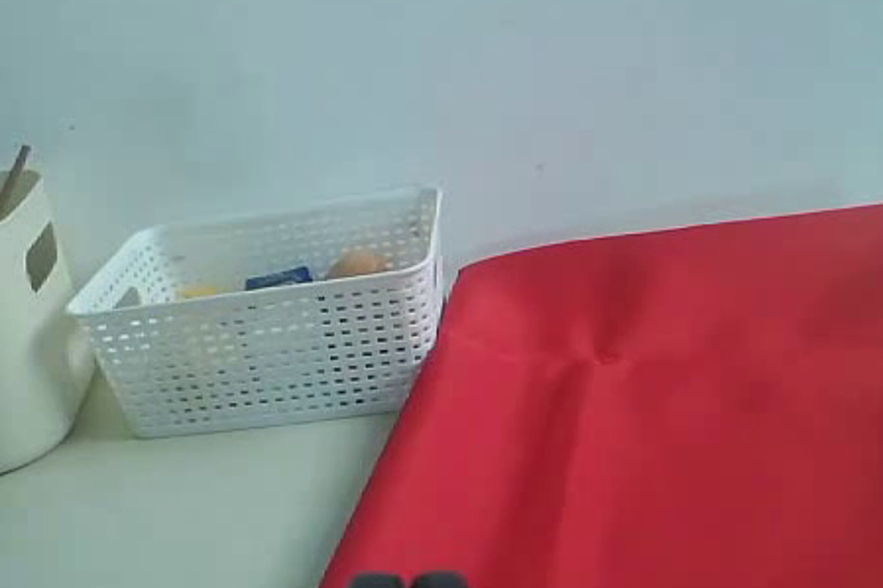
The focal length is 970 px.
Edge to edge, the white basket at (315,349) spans 202mm.
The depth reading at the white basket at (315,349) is 552mm.
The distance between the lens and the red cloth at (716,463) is 446mm.
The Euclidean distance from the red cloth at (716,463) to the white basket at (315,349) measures 227mm.
